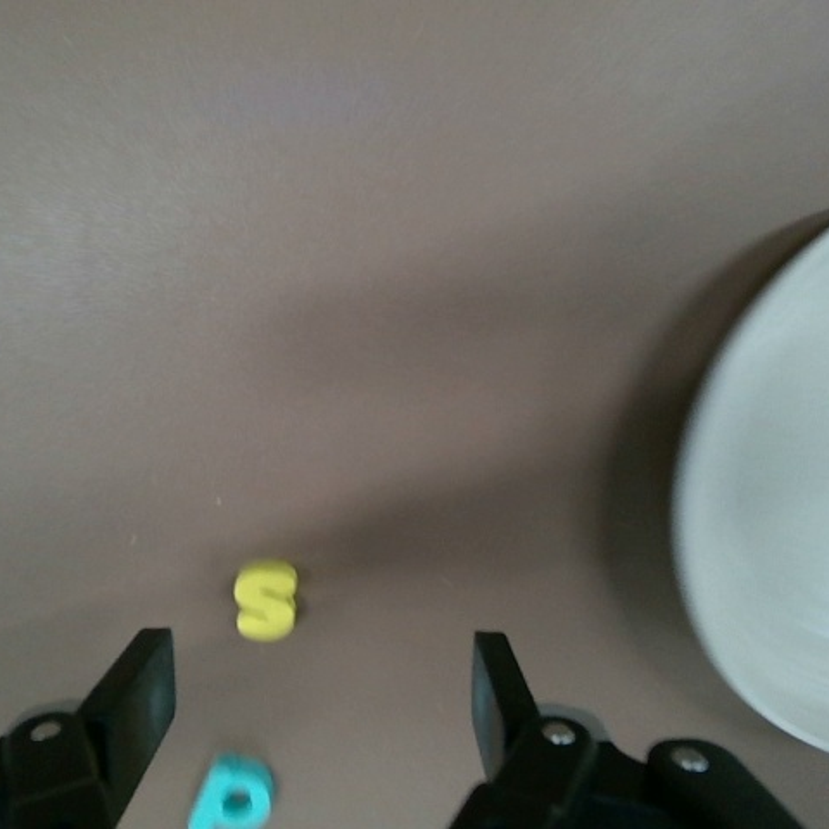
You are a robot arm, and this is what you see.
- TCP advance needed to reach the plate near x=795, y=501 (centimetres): 6.0
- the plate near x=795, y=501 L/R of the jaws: right
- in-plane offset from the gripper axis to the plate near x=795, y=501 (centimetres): right 15.3, up 2.5
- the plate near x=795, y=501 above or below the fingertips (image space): above
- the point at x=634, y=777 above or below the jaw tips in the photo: below
